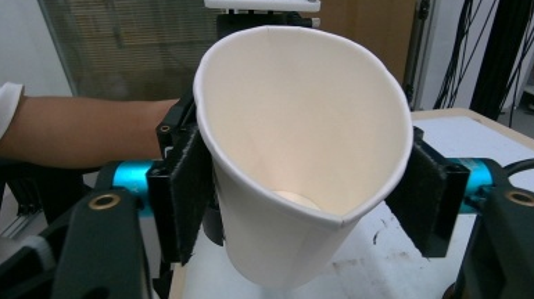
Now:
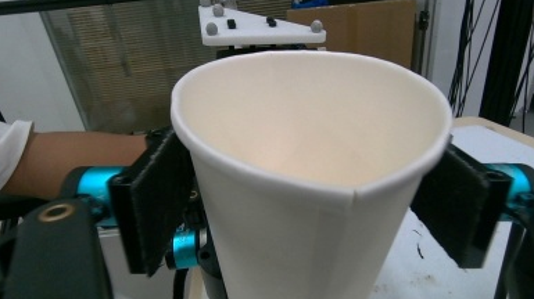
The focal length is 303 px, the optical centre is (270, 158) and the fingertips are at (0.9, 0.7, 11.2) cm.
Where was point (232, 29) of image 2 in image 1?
out of view
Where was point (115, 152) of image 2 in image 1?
[110, 117]
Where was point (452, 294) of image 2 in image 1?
[423, 269]
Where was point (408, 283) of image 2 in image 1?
[384, 258]
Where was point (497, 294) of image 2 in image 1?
[461, 270]
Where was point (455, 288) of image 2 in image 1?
[427, 264]
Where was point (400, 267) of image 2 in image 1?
[377, 244]
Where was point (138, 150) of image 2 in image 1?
[133, 115]
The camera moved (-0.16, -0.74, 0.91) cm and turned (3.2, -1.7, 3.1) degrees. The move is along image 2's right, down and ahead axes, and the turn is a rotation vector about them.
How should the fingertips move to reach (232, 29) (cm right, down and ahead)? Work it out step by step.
In image 1: out of view, so can't triangulate
Depth ≈ 15.8 cm
Right of the camera = (x - centre x) × depth / focal length = (232 - 270) × 15.8 / 303 = -2.0 cm
Down from the camera = (y - centre y) × depth / focal length = (29 - 158) × 15.8 / 303 = -6.7 cm
Offset = (right, down, depth) - fingertips = (-2.0, -6.7, 15.8) - (0.9, 0.7, 11.2) = (-2.9, -7.4, 4.6) cm
Between the fingers? no
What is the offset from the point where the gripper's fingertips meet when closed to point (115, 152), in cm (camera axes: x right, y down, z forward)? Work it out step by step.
In image 1: (110, 117)
Lens distortion: small
Corrected for the turn = (110, 117) rotated by (-3.2, 1.7, -3.1) degrees = (121, 143)
Parallax in y = 143 - 152 = -9 px, too small to triangulate
Depth ≈ 31.8 cm
Right of the camera = (x - centre x) × depth / focal length = (115 - 270) × 31.8 / 303 = -16.3 cm
Down from the camera = (y - centre y) × depth / focal length = (152 - 158) × 31.8 / 303 = -0.6 cm
Offset = (right, down, depth) - fingertips = (-16.3, -0.6, 31.8) - (0.9, 0.7, 11.2) = (-17.2, -1.3, 20.6) cm
Between the fingers? no
